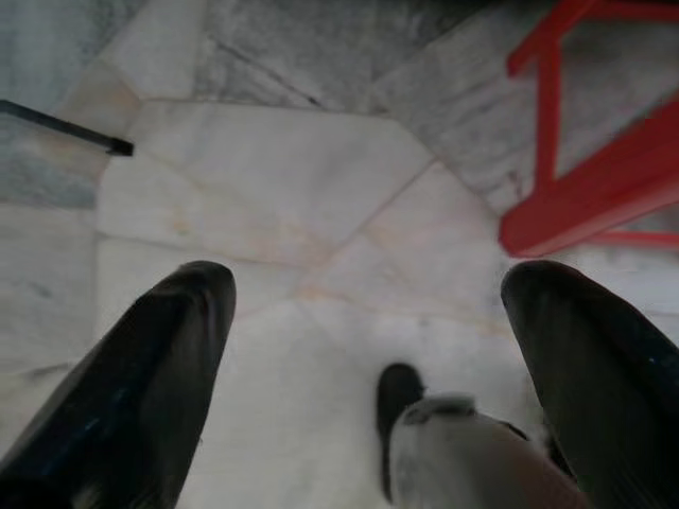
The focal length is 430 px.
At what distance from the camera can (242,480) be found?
614 mm

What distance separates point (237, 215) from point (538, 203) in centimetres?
43.0

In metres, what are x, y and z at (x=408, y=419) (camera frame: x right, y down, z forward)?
(0.056, 0.137, 0.361)

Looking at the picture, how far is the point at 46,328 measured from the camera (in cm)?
66.6

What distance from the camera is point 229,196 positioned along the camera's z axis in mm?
671

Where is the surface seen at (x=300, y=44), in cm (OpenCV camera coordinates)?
(-6.8, -34.6, 69.8)

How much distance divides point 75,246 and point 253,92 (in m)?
0.372

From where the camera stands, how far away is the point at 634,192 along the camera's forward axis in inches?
15.61

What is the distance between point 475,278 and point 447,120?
24.9 cm

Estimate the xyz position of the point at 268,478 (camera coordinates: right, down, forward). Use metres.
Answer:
(-0.104, 0.317, 0.612)

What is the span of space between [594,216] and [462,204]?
0.218 meters

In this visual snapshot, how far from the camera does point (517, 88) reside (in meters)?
0.668

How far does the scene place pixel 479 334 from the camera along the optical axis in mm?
626

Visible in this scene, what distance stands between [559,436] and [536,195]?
0.531 metres

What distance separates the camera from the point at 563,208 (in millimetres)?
499

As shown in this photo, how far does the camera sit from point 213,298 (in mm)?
87

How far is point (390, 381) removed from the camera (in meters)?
0.605

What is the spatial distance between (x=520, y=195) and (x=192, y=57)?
0.572 m
